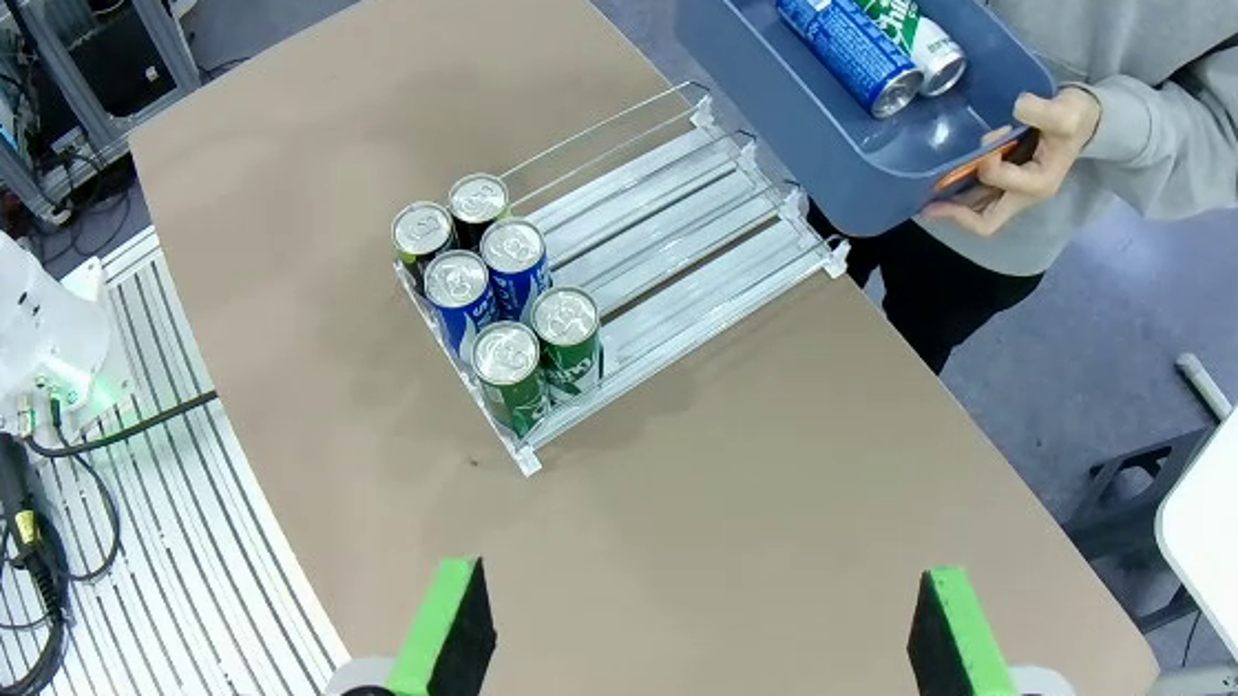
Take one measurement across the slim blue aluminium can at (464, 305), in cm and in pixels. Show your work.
Real size ≈ 4.3 cm
Opposite edges: (439, 312), (493, 299)
Size in pixels = √((493 - 439)² + (312 - 299)²) = 56 px
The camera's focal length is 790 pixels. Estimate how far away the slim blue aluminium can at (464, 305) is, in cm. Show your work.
Distance = focal length × real size / size in pixels = 790 × 4.3 / 56 = 60.7 cm
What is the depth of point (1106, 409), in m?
1.765
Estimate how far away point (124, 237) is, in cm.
168.7
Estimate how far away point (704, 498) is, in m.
0.690
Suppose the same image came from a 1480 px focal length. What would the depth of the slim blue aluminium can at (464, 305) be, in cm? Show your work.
Distance = focal length × real size / size in pixels = 1480 × 4.3 / 56 = 113.6 cm
